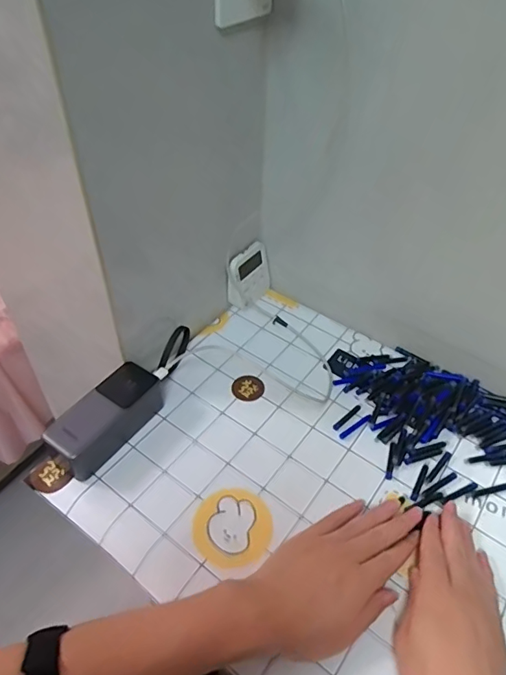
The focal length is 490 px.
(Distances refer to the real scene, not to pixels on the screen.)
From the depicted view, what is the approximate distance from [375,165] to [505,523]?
1.327 feet

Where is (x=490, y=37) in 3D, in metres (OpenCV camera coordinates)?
(0.201, -0.254, 0.416)

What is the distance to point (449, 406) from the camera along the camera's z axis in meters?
0.586

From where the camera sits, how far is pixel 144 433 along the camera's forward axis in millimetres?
565

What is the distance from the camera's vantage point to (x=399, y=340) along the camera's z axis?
2.249 ft

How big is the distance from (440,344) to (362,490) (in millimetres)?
236

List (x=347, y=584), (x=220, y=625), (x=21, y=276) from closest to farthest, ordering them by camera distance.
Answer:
1. (x=220, y=625)
2. (x=347, y=584)
3. (x=21, y=276)

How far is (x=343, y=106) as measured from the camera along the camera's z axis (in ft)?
1.729

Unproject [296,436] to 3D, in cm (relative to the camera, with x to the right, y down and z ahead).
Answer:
(5.0, 11.4, 56.5)

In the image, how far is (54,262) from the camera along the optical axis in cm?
89.8

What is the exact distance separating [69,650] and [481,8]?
58.9cm

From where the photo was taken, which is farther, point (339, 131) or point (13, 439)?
point (13, 439)

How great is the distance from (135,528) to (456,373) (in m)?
0.430

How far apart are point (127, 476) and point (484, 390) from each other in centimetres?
44.0

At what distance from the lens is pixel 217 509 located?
499 mm

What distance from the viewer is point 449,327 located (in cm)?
62.0

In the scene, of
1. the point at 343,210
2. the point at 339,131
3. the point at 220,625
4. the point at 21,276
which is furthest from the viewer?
the point at 21,276

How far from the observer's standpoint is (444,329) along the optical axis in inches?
24.69

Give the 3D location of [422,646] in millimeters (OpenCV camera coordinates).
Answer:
(129, 235, 372)

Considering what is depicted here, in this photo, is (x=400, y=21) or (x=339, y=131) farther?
(x=339, y=131)

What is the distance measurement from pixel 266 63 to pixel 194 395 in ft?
1.290

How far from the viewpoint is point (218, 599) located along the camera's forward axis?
383 millimetres
